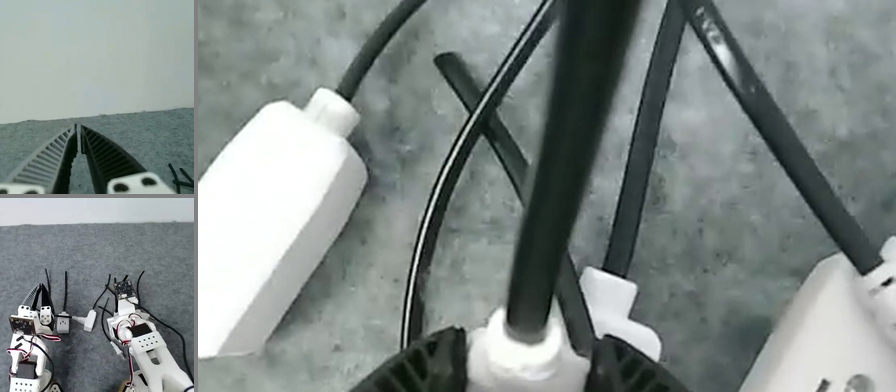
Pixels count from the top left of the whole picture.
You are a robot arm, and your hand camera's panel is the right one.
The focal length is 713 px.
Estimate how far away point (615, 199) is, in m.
0.159
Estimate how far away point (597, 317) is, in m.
0.149
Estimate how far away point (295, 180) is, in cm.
13.7
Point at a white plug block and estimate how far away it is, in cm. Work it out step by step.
Location: (242, 249)
Opposite edges: (198, 183), (319, 264)
Apparent span = √((319 - 198)² + (264 - 183)²) = 146 px
Actual span ≈ 2.9 cm
Distance from the camera = focal length × actual span / apparent span = 713 × 2.9 / 146 = 14.2 cm
